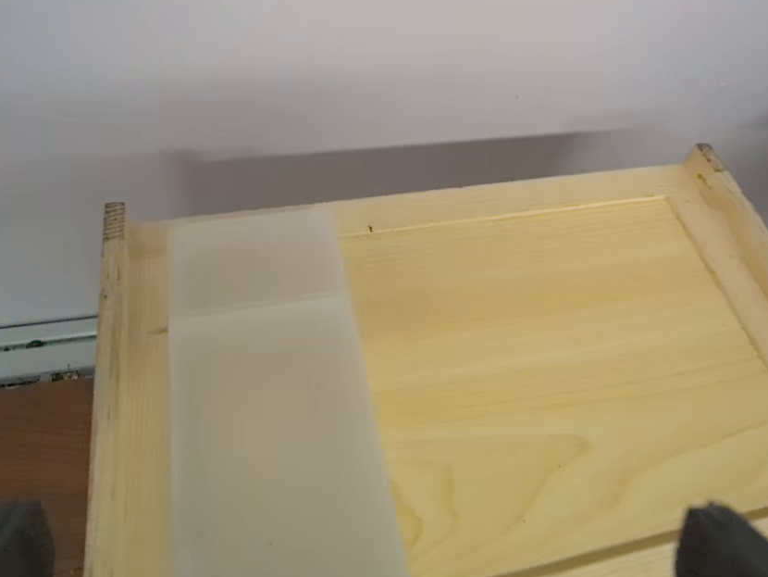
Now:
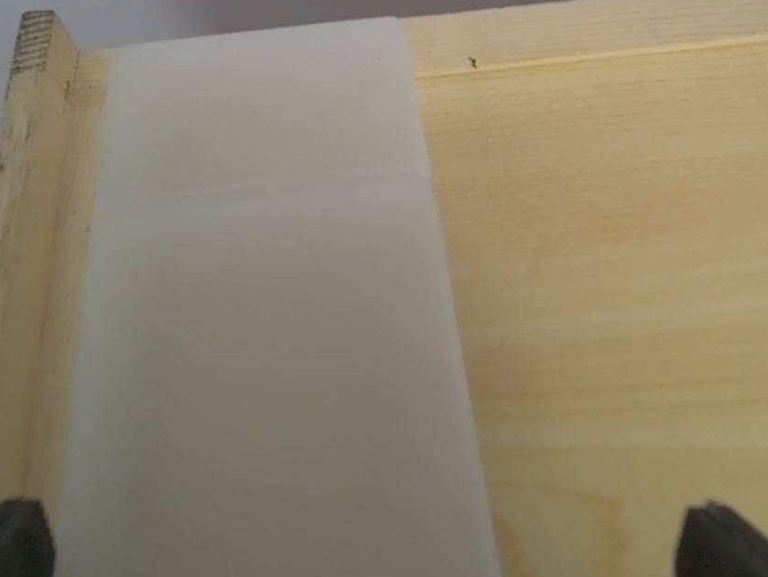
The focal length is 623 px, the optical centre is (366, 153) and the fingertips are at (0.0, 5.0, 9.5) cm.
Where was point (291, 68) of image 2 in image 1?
[274, 236]
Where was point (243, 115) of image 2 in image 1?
[250, 262]
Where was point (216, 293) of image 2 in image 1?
[241, 356]
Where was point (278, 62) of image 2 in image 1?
[267, 232]
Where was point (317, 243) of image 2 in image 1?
[291, 330]
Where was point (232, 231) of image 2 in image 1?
[247, 325]
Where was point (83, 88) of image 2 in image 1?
[137, 248]
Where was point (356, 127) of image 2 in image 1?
[309, 269]
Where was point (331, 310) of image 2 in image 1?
[300, 363]
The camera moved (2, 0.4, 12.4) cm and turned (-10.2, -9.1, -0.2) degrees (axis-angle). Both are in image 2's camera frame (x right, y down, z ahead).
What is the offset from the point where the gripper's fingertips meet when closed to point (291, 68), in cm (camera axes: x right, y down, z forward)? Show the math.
Match in image 1: (274, 236)
Lens distortion: small
Without the rotation = (274, 236) rotated by (10.2, 9.1, 0.2) degrees = (374, 124)
Disparity in x = 374 − 291 = 83 px
Pixels from centre = 374 − 366 = 8 px
Depth = (focal length × move right − pixels from centre × move ahead) ÷ disparity = (623 × 2 − 8 × 12.4) ÷ 83 = (1246 − 99.2) ÷ 83 = 1146.8 ÷ 83 = 13.8 cm
Right of the camera = (x − centre x) × depth ÷ focal length = (291 − 366) × 13.8 ÷ 623 = -1.7 cm
Down from the camera = (y − centre y) × depth ÷ focal length = (68 − 153) × 13.8 ÷ 623 = -1.9 cm
From the fingertips = (right, down, depth) − fingertips = (-1.7, -1.9, 13.8) − (0.0, 5.0, 9.5) = (-1.7, -6.9, 4.3) cm
If I closed now, would that point be between the fingertips? no
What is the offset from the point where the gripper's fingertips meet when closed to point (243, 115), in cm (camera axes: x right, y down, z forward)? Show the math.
Match in image 1: (250, 262)
Lens distortion: small
Without the rotation = (250, 262) rotated by (10.2, 9.1, 0.2) degrees = (351, 149)
Disparity in x = 351 − 243 = 108 px
Pixels from centre = 351 − 366 = -15 px
Depth = (focal length × move right − pixels from centre × move ahead) ÷ disparity = (623 × 2 − (-15) × 12.4) ÷ 108 = (1246 − (-186)) ÷ 108 = 1432 ÷ 108 = 13.3 cm
Right of the camera = (x − centre x) × depth ÷ focal length = (243 − 366) × 13.3 ÷ 623 = -2.6 cm
Down from the camera = (y − centre y) × depth ÷ focal length = (115 − 153) × 13.3 ÷ 623 = -0.8 cm
From the fingertips = (right, down, depth) − fingertips = (-2.6, -0.8, 13.3) − (0.0, 5.0, 9.5) = (-2.6, -5.8, 3.8) cm
If I closed now, would that point be between the fingertips? no
